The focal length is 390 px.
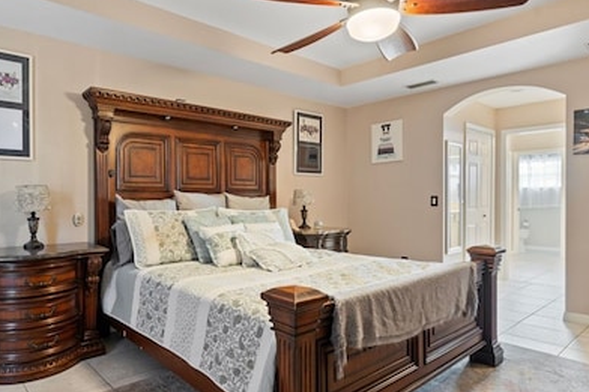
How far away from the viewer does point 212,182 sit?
3980mm

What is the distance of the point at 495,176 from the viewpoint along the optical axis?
679 cm

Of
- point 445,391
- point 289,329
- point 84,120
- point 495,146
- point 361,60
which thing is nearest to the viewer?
point 289,329

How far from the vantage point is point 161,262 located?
2753 millimetres

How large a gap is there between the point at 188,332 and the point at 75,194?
183 cm

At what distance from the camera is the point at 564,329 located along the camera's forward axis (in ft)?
12.9

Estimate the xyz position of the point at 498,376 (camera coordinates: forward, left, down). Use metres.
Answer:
(2.84, -1.32, 1.21)

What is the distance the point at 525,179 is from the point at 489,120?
3748 millimetres

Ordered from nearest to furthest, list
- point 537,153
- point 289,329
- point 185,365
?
point 289,329 → point 185,365 → point 537,153

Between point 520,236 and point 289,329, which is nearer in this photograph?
point 289,329

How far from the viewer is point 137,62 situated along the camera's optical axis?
3522 millimetres

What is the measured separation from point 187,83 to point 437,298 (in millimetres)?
3004

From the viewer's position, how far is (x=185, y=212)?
313 centimetres

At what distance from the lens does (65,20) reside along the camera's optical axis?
8.85 feet

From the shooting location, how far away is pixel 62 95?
3014 millimetres

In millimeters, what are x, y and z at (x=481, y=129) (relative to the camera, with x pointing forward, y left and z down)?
(6232, -2603, -936)

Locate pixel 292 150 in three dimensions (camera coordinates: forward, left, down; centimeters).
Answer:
(504, 8, -56)

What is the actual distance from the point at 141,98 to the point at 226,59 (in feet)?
2.93

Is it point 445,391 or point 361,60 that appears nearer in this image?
point 445,391

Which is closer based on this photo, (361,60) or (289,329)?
(289,329)

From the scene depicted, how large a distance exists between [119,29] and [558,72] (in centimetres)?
409

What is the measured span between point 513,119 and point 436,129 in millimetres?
2335

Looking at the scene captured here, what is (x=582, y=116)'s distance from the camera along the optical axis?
13.7 feet
